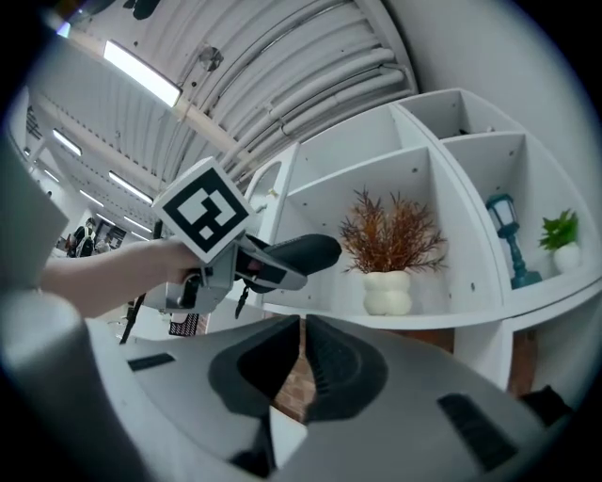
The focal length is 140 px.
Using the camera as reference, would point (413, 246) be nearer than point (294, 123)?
Yes

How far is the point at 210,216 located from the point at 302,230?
370 millimetres

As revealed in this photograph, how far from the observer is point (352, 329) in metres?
0.075

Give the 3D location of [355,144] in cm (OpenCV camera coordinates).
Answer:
(21.6, -39.8, 49.4)

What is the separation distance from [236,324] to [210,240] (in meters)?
0.530

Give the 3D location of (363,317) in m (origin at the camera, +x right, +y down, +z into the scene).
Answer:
(0.084, 0.103, 0.172)

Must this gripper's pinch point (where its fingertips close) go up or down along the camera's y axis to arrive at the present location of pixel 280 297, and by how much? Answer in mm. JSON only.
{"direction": "down", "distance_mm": 84}

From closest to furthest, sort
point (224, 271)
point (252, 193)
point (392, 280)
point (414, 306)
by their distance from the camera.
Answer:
point (224, 271), point (392, 280), point (414, 306), point (252, 193)

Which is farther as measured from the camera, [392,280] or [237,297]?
[237,297]

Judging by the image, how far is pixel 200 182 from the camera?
8.9 centimetres

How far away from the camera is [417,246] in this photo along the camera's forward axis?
10.13 inches

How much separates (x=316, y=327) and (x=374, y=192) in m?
0.366

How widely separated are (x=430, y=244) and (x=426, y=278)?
10.5 cm

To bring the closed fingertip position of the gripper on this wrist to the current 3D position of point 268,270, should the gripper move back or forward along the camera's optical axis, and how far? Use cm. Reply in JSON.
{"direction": "forward", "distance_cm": 4.5}

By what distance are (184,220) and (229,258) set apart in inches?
1.95

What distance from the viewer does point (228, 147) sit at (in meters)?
1.316

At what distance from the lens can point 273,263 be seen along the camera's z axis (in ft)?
0.501

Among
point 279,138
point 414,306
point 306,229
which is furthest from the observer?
point 279,138

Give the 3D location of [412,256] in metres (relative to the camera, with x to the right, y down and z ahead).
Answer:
(0.237, 0.031, 0.259)

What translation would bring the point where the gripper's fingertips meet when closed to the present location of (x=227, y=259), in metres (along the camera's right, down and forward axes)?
(-0.061, -0.037, 0.014)

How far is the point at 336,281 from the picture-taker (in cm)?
46.4

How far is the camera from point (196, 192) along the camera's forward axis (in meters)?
0.089

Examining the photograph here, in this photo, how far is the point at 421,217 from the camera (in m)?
0.254

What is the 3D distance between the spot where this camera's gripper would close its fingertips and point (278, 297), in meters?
0.247

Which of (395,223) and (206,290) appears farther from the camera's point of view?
(395,223)

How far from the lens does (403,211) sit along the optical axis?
0.244 m

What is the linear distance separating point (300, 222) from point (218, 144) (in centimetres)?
160.4
